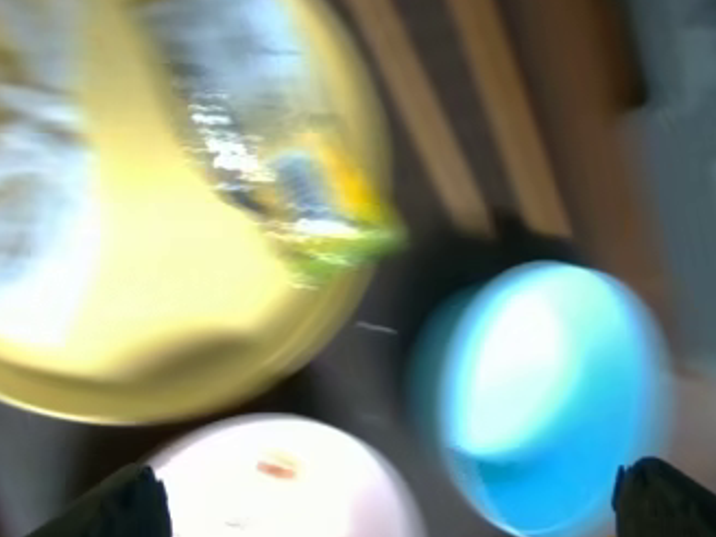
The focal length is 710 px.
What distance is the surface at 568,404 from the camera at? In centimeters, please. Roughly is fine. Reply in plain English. In camera coordinates, the surface at 568,404 has a depth of 36 centimeters.
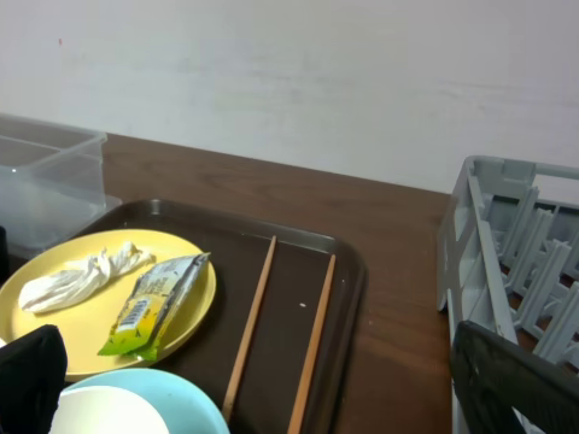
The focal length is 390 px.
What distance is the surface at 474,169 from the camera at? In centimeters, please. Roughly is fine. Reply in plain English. In camera coordinates, the surface at 474,169 has a depth of 43 centimeters.
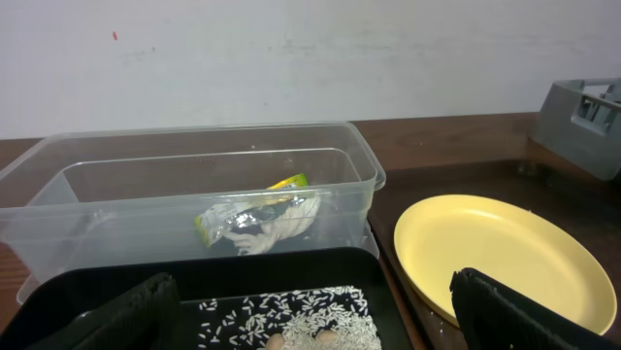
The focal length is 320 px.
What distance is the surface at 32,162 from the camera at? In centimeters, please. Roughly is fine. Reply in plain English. In camera coordinates, the surface at 32,162 has a depth of 28 centimeters.
